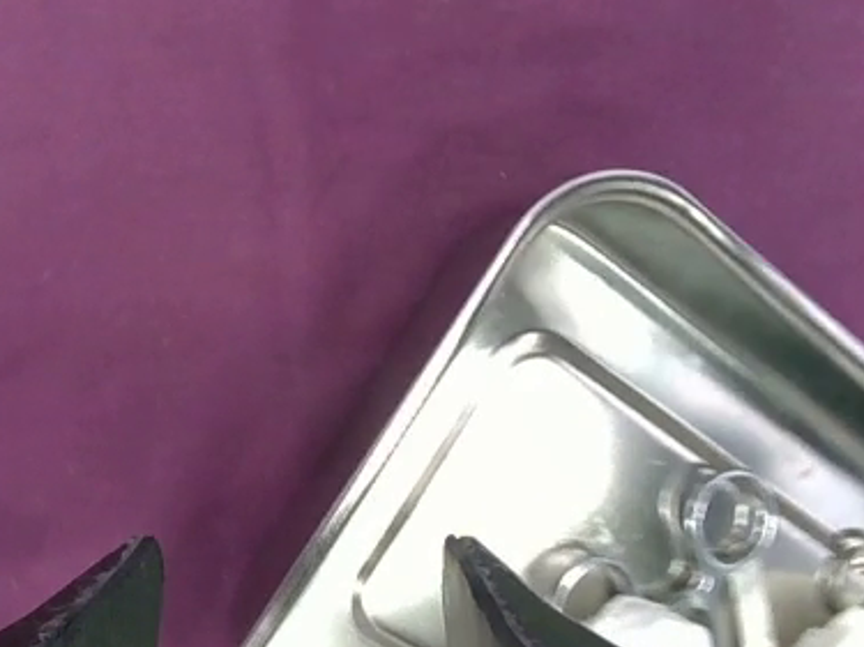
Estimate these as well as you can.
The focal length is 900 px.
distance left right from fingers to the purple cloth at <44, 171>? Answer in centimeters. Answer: Relative to the jaws, the side-to-side position of the purple cloth at <44, 171> is 5.8 cm to the left.
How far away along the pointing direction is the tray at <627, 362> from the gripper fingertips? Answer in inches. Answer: In the gripper's forward direction, the gap from the tips to the tray at <627, 362> measures 3.4 in.
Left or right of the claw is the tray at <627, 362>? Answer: To center on the tray at <627, 362>, the arm must translate right.
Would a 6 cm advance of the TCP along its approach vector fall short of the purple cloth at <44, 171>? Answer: Yes.
